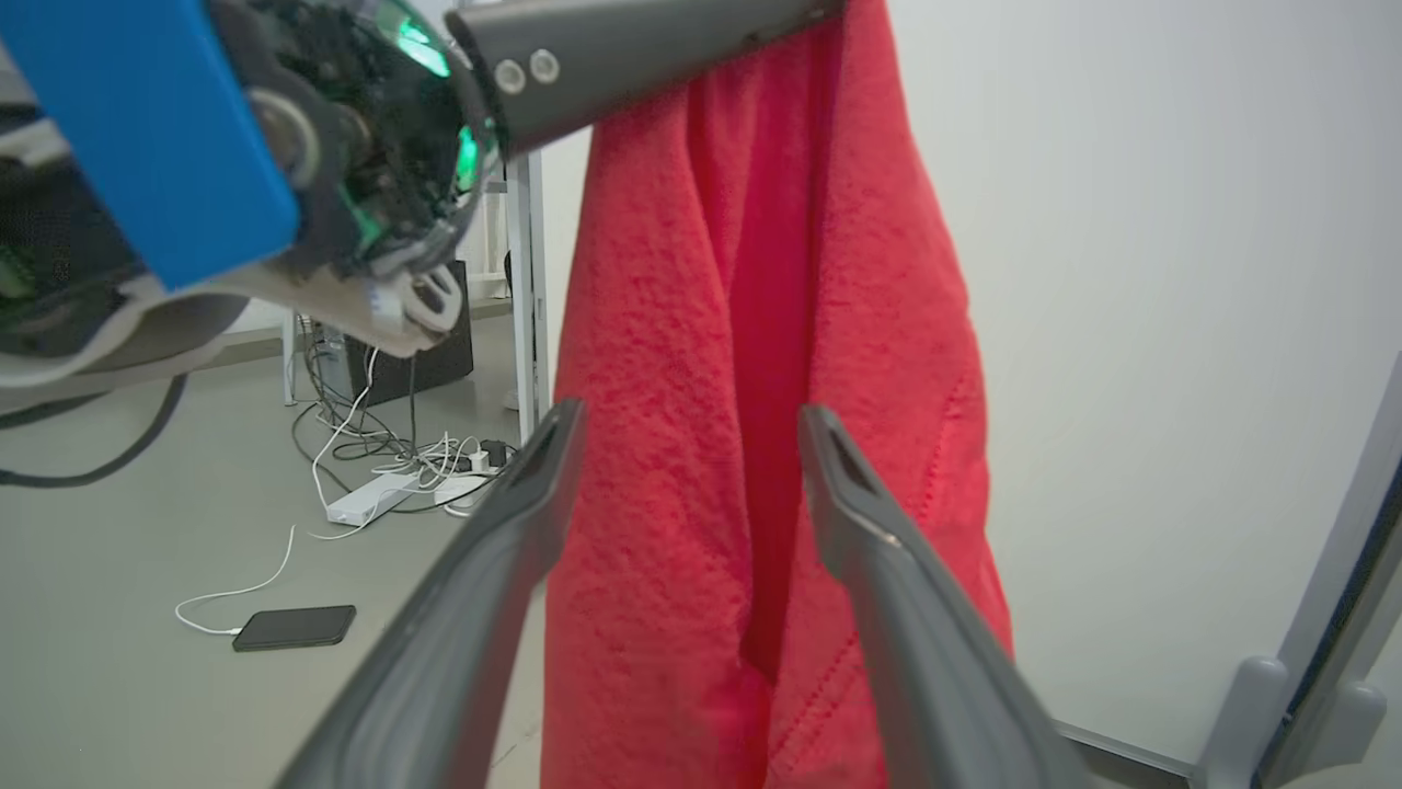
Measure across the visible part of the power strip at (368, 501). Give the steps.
Physical size ≈ 21.4 cm
Opposite edges: (332, 523), (416, 474)
Size in pixels = √((416 - 332)² + (523 - 474)²) = 97 px
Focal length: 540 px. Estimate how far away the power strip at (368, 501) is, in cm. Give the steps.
Depth = focal length · physical size / size in pixels = 540 · 21.4 / 97 = 119.1 cm
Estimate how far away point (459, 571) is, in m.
0.068
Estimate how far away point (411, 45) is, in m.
0.070
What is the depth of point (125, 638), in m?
0.803
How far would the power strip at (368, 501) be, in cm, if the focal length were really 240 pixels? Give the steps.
Depth = focal length · physical size / size in pixels = 240 · 21.4 / 97 = 52.9 cm
